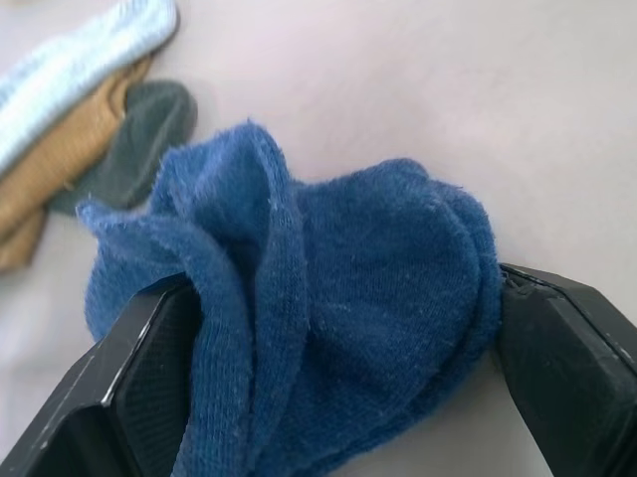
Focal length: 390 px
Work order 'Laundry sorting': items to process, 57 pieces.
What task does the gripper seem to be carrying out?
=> It seems to be picking up or putting down a piece of soft fabric.
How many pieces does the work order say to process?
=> 57 pieces
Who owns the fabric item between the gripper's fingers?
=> The photo can't show who owns it.
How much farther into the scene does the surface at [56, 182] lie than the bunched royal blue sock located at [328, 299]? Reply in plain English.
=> About 104 mm.
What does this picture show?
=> A bunched-up piece of blue fabric sits between two dark gripper fingers over a pale surface, with light blue, brown and dark green fabric items blurred in the upper left corner.
